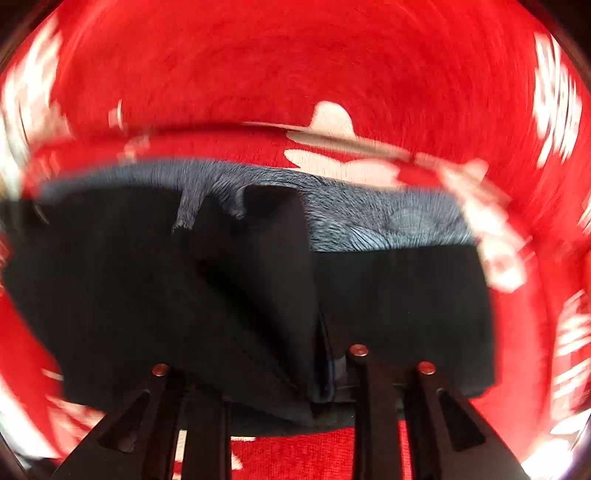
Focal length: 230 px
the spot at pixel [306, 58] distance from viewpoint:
14.1 centimeters
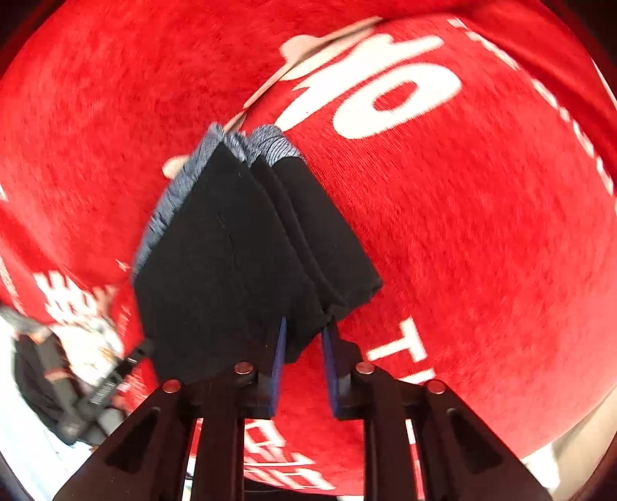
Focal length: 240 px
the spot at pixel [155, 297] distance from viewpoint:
22.6 centimeters
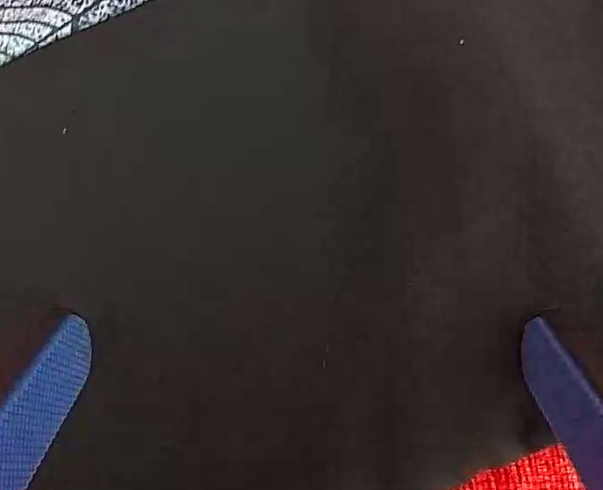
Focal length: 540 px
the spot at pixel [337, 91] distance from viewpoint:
12.9 centimeters
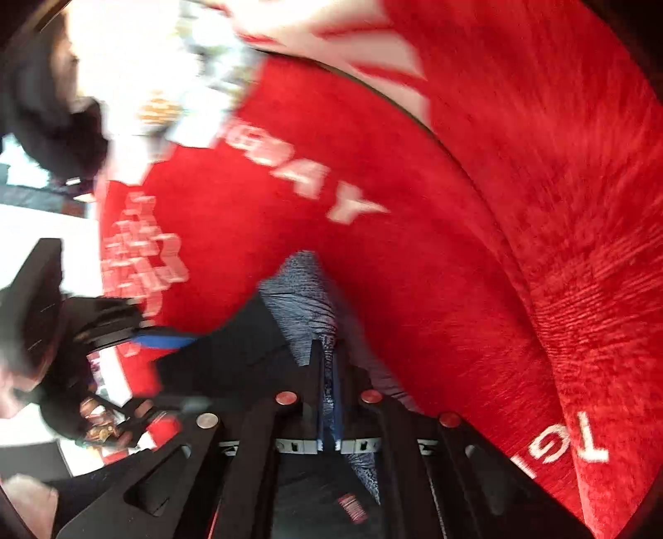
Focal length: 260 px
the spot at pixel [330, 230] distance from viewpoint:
13.6 centimeters
